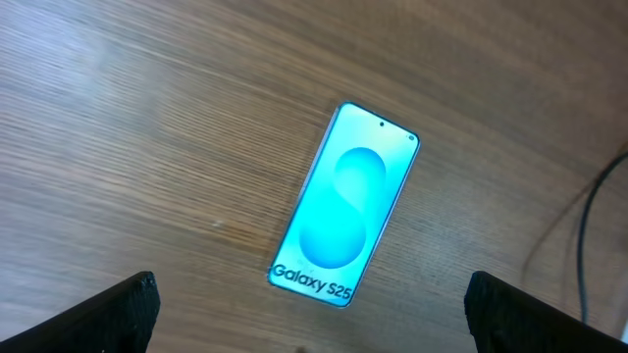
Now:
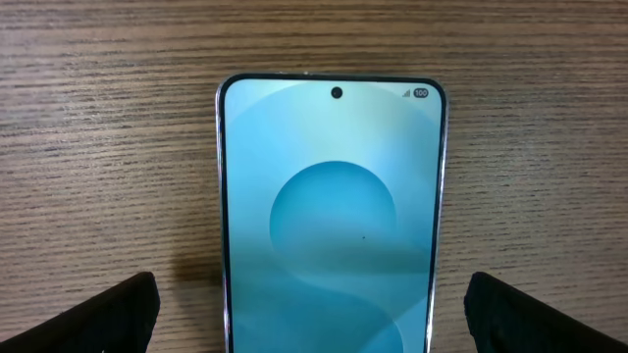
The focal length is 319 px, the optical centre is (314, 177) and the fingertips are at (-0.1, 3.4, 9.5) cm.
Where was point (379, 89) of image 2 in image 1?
[397, 130]
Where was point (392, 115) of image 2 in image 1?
[397, 142]
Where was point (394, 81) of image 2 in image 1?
[403, 129]
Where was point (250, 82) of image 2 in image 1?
[353, 107]
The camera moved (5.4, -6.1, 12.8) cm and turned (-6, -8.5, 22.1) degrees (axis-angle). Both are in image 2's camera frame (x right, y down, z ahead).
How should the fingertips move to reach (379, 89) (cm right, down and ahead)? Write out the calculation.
Same point in image 1: (397, 130)
Lens distortion: small
With the camera's turn undone = (397, 130) rotated by (6, 8.5, -22.1) degrees = (419, 53)
Parallax in x = 419 - 379 = 40 px
Pixels from centre = 419 - 314 = 105 px
Depth = (focal length * move right - pixels from centre * move ahead) / parallax = (319 * 5.4 - 105 * 12.8) / 40 = (1722.6 - 1344) / 40 = 378.6 / 40 = 9.5 cm
Right of the camera = (x - centre x) * depth / focal length = (379 - 314) * 9.5 / 319 = 1.9 cm
Down from the camera = (y - centre y) * depth / focal length = (89 - 177) * 9.5 / 319 = -2.6 cm
From the fingertips = (right, down, depth) - fingertips = (1.9, -2.6, 9.5) - (-0.1, 3.4, 9.5) = (2.0, -6.0, 0.0) cm
If I closed now, would that point be between the fingertips? no
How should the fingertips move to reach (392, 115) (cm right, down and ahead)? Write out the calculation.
Same point in image 1: (397, 142)
Lens distortion: small
With the camera's turn undone = (397, 142) rotated by (6, 8.5, -22.1) degrees = (424, 65)
Parallax in y = 65 - 115 = -50 px
Pixels from centre = 65 - 177 = -112 px
Depth = (focal length * move down - pixels from centre * move ahead) / parallax = (319 * (-6.1) - (-112) * 12.8) / (-50) = (-1945.9 - (-1433.6)) / (-50) = -512.3 / (-50) = 10.2 cm
Right of the camera = (x - centre x) * depth / focal length = (392 - 314) * 10.2 / 319 = 2.5 cm
Down from the camera = (y - centre y) * depth / focal length = (115 - 177) * 10.2 / 319 = -2.0 cm
From the fingertips = (right, down, depth) - fingertips = (2.5, -2.0, 10.2) - (-0.1, 3.4, 9.5) = (2.6, -5.4, 0.7) cm
If I closed now, would that point be between the fingertips? no
